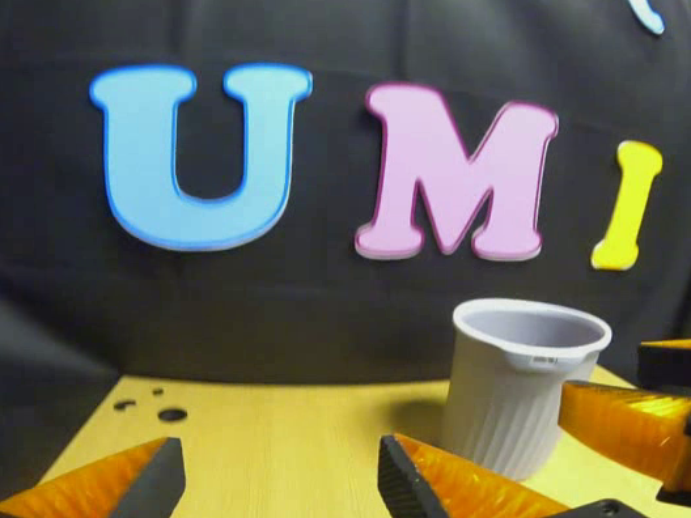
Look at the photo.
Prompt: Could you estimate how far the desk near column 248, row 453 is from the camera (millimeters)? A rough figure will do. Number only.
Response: 591

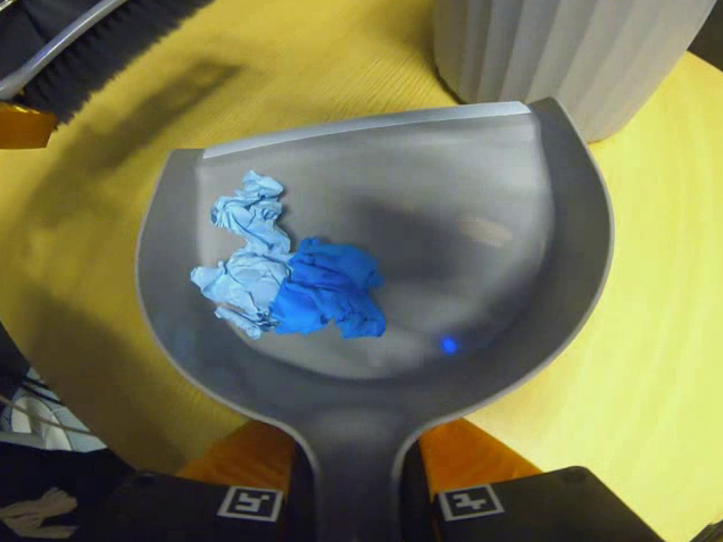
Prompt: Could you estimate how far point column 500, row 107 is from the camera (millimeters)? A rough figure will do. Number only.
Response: 159

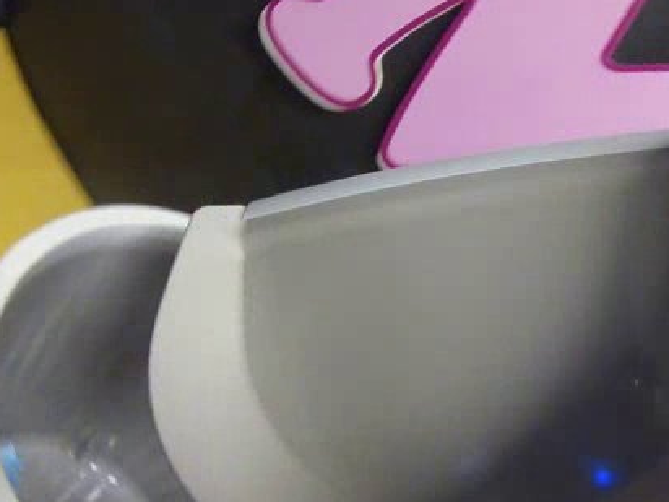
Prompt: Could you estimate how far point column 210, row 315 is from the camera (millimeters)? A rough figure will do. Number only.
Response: 179

